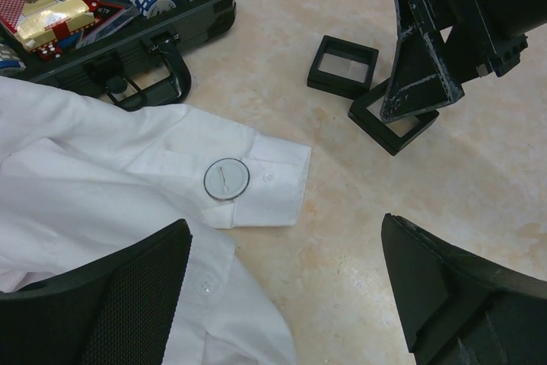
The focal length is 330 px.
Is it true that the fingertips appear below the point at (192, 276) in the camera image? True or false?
False.
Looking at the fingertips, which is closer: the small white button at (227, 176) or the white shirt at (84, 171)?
That would be the small white button.
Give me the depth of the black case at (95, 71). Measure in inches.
Looks like 12.4 in.
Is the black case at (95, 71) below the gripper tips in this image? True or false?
False.
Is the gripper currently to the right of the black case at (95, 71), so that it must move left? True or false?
True.
